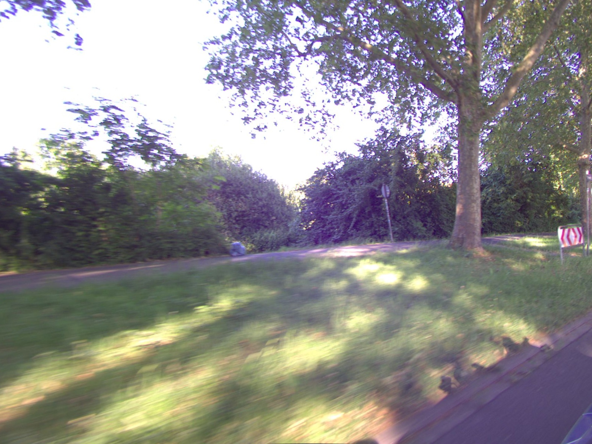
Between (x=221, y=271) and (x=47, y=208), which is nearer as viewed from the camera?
(x=221, y=271)

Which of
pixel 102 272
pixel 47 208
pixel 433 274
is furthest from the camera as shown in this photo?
pixel 47 208

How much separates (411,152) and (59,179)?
56.6 ft

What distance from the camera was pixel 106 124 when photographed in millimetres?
10512

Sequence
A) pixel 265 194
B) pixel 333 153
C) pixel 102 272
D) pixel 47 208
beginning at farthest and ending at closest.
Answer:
pixel 333 153
pixel 265 194
pixel 47 208
pixel 102 272

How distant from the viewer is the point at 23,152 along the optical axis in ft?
35.7

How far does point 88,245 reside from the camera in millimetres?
9481

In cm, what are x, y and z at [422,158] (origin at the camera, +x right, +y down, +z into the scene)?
(782, -373, 2219)

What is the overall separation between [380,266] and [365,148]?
15.9 meters

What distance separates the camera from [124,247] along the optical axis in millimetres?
10183

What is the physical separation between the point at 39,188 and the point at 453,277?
11141 millimetres

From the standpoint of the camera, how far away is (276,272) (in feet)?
24.3

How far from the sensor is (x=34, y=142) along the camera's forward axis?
10250mm

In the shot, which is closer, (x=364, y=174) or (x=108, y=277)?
(x=108, y=277)

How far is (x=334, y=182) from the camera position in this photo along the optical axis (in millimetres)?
22929

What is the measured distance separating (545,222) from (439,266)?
33.3 m

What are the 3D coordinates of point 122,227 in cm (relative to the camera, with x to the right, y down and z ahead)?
(-458, 14, 997)

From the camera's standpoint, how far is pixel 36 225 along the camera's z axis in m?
9.97

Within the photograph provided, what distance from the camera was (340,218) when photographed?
20249 mm

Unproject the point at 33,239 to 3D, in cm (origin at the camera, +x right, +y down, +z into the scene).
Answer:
(-671, 44, 976)

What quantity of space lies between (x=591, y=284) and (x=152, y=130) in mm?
11757

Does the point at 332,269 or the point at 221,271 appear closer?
the point at 221,271

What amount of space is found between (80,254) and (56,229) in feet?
3.50
